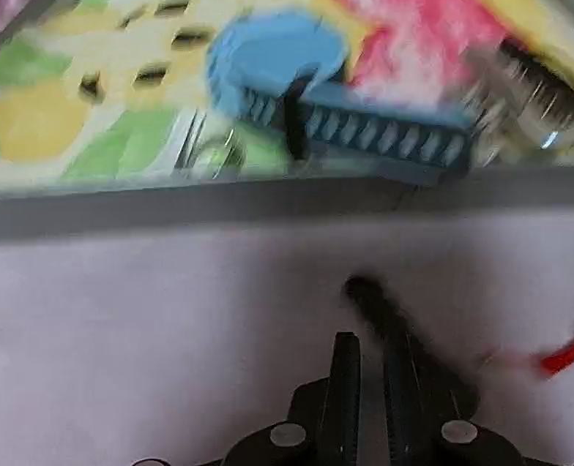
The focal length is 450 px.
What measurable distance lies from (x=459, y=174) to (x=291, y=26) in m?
0.10

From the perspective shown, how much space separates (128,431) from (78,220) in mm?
70

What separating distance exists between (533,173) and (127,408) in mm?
149

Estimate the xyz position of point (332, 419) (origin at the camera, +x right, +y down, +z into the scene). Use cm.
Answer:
(0.8, 3.7, 8.4)

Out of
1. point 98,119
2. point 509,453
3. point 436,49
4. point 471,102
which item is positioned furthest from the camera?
point 436,49

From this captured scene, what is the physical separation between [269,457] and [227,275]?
0.08m

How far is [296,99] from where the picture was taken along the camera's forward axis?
0.12 metres

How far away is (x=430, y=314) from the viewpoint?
0.14 meters

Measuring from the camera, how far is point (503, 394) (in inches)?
4.67

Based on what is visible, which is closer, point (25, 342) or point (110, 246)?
point (25, 342)

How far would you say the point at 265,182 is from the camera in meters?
0.13

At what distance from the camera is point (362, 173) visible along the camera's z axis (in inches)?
5.09

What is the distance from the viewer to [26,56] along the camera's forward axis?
21.0 cm

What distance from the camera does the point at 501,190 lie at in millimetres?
144

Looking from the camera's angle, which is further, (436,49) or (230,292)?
(436,49)

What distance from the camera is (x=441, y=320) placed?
13.4 centimetres

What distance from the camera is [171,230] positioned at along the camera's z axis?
15.3cm

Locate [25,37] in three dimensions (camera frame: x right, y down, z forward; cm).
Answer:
(-15.8, -11.0, 21.3)

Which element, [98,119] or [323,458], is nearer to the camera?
[323,458]

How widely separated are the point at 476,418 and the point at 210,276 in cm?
9.3

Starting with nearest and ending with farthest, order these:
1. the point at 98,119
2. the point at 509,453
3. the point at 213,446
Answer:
the point at 509,453
the point at 213,446
the point at 98,119

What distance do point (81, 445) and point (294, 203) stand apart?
0.329ft

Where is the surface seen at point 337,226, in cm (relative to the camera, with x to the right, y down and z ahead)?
(1.7, -0.2, 15.6)
